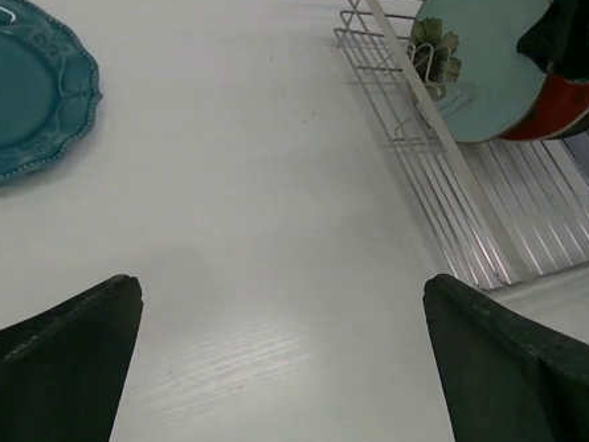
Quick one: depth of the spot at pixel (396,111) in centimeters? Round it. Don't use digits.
sixty-five centimetres
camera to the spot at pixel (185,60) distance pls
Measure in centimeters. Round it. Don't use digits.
fifty-four centimetres
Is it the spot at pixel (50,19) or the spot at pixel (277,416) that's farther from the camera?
the spot at pixel (50,19)
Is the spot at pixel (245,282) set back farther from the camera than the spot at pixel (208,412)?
yes
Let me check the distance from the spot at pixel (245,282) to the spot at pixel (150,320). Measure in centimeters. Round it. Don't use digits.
nine centimetres
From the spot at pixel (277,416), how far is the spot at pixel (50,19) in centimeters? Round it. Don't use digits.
thirty-nine centimetres
